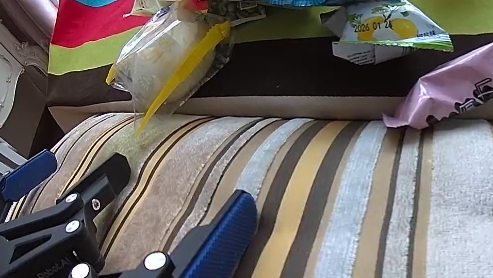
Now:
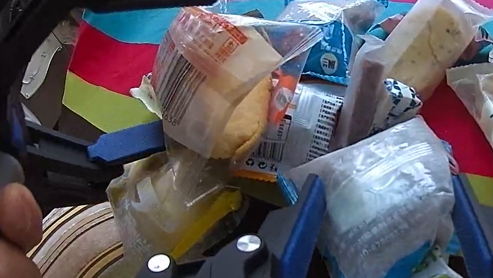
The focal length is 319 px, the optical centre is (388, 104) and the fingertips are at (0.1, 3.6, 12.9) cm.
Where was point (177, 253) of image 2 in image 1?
[179, 74]
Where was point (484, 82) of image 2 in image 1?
out of view
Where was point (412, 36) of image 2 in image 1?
out of view
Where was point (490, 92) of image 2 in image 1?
out of view
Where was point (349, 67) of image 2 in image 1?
out of view
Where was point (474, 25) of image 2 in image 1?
out of view
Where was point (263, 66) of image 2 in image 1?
out of view
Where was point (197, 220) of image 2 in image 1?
[197, 42]
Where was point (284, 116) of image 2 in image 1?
out of view
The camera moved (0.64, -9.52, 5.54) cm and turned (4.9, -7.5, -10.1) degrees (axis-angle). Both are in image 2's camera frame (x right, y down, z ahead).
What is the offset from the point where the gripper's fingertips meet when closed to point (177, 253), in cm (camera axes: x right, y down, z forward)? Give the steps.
Match in image 1: (179, 74)
Lens distortion: too large to triangulate
Estimated depth: about 11.9 cm
Right of the camera: about -10.5 cm
Down from the camera: about 7.4 cm
Offset = (right, down, depth) - fingertips = (-10.5, 7.4, 11.9) - (0.1, 3.6, 12.9) = (-10.6, 3.8, -1.0) cm
Between the fingers? no
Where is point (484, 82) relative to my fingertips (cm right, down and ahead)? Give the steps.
Match in image 1: out of view, so can't triangulate
Estimated depth: about 16.4 cm
Right of the camera: about 5.1 cm
Down from the camera: about -1.2 cm
Offset = (right, down, depth) - fingertips = (5.1, -1.2, 16.4) - (0.1, 3.6, 12.9) = (5.0, -4.8, 3.5) cm
Between the fingers? no
